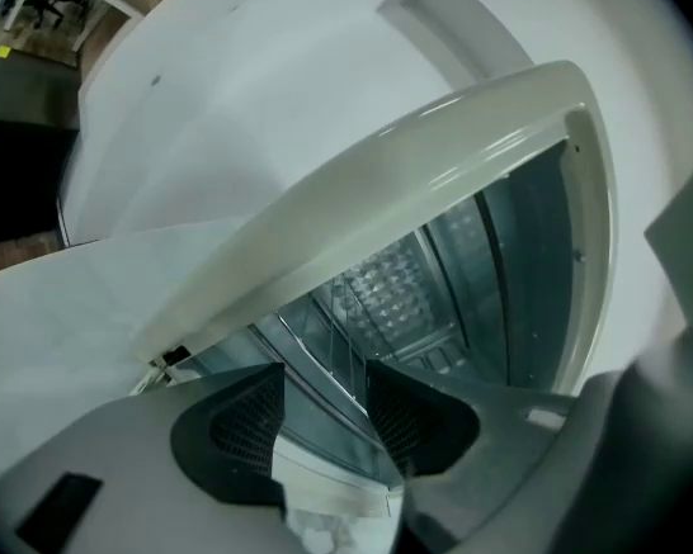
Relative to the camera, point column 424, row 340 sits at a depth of fifteen inches.
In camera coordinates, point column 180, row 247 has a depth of six inches.
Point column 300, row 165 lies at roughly sixteen inches from the camera.
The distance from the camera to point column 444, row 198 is two inches.
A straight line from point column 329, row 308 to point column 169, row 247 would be ten inches long.
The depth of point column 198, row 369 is four inches.
